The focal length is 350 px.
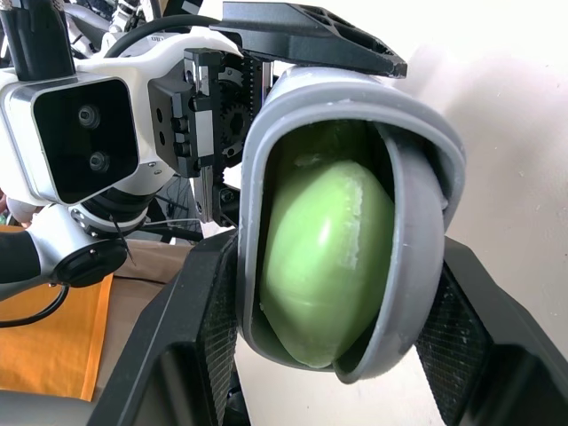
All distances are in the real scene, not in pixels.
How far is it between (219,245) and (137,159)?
88mm

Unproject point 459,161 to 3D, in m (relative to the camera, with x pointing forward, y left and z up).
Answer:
(0.062, -0.031, 0.009)

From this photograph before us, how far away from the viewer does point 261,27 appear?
10.3 cm

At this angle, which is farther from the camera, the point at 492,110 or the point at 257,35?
the point at 492,110

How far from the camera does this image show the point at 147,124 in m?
0.16

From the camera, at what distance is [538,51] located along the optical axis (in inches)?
5.74

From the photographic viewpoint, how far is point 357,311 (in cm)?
6.2

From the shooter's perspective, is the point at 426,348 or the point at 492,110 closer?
the point at 426,348

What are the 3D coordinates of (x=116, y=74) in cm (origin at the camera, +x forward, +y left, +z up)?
(14.2, 7.1, 5.7)

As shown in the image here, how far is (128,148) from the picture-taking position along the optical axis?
141 millimetres

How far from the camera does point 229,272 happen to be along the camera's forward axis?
7.3 centimetres

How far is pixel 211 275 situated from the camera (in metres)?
0.07

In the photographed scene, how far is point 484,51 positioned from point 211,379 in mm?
186

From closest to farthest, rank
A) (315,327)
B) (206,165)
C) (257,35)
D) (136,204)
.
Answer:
(315,327)
(257,35)
(206,165)
(136,204)

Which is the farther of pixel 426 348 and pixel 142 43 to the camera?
pixel 142 43

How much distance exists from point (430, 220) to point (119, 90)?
0.411ft

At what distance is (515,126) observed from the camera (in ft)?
0.49

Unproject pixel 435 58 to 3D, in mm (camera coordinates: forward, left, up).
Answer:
(191, -83, 86)

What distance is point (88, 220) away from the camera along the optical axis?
298 millimetres

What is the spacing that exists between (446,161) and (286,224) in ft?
0.10

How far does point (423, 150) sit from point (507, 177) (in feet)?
0.38

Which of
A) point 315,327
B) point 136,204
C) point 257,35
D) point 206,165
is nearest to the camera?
point 315,327

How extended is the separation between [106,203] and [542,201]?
0.968ft
